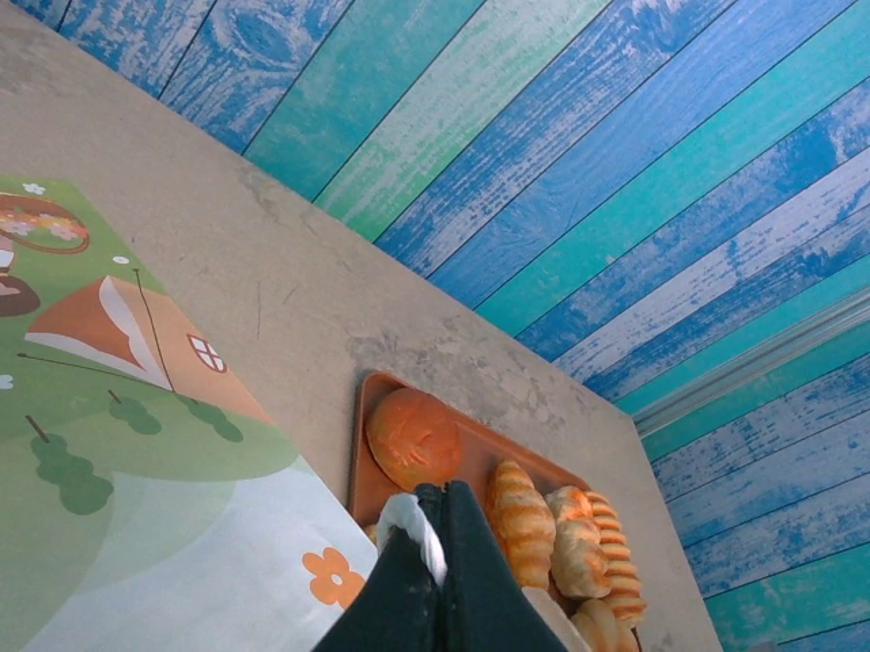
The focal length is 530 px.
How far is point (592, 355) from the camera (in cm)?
88.9
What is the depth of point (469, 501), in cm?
8.3
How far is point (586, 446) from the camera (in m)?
0.775
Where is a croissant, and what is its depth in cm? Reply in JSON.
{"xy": [518, 512], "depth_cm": 49.2}
